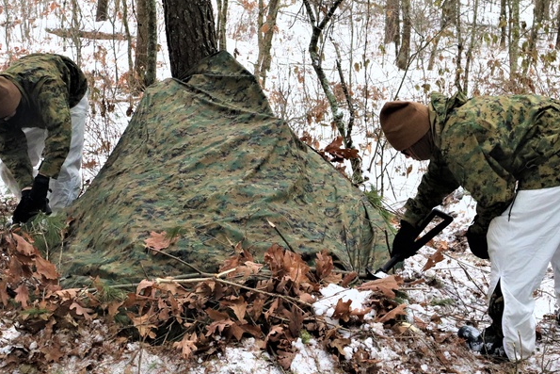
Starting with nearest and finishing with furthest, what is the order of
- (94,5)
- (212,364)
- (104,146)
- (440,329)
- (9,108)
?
(212,364), (440,329), (9,108), (104,146), (94,5)

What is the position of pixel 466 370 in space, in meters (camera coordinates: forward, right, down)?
(3.32, 0.93, 0.91)

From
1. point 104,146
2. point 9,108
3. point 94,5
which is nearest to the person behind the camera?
point 9,108

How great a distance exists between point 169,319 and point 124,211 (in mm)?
1020

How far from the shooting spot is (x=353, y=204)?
4.54 metres

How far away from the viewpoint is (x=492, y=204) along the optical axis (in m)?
3.23

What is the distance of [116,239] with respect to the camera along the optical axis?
3.98m

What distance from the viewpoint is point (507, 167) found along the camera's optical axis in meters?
3.24

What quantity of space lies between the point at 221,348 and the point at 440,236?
8.57ft

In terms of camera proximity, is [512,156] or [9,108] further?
[9,108]

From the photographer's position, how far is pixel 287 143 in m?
4.57

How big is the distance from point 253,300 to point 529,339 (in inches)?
54.5

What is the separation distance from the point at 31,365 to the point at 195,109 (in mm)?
2173

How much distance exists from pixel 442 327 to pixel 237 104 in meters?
2.11

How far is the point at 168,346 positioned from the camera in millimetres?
3247

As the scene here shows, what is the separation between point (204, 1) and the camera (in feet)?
17.7

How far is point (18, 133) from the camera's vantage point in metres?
5.03

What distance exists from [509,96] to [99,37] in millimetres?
11025

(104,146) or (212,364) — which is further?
(104,146)

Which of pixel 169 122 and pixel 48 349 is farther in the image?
pixel 169 122

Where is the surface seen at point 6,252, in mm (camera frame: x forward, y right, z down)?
(4502, -1753, 427)

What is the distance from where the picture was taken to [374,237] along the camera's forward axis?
438cm

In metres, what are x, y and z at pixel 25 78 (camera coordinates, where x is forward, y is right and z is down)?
(4.89, -1.75, -0.74)
